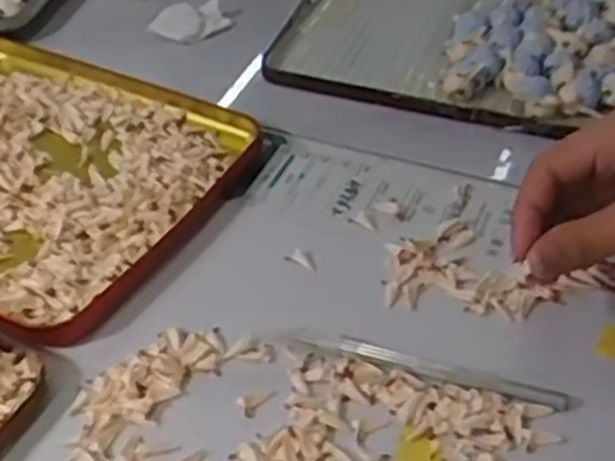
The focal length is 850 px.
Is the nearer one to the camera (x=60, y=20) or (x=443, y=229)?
(x=443, y=229)

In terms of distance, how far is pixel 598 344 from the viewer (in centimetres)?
40.3

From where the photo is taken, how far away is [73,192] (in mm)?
490

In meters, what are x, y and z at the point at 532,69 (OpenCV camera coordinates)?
(0.146, -0.104, 0.553)

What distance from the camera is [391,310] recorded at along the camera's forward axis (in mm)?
429

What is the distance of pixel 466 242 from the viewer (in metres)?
0.463

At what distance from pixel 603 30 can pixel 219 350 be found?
0.346 meters

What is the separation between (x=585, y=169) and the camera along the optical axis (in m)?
0.372

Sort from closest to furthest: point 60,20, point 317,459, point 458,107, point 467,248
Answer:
point 317,459, point 467,248, point 458,107, point 60,20

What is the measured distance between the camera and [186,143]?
0.528 m

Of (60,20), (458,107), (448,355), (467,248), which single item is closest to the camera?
(448,355)

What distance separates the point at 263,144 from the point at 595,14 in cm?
24.9

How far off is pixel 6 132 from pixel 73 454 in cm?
24.8

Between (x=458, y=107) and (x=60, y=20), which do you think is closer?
(x=458, y=107)

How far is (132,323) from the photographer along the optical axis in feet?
1.409

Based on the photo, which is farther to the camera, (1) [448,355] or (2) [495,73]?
(2) [495,73]

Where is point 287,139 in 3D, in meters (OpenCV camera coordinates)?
(-0.012, -0.057, 0.540)

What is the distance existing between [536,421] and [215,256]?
0.609 ft

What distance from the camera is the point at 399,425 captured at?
0.378 metres

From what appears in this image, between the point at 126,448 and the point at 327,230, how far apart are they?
169 millimetres

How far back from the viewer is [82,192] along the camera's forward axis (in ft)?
1.608

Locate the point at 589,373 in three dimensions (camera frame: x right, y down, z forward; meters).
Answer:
(0.133, 0.067, 0.399)
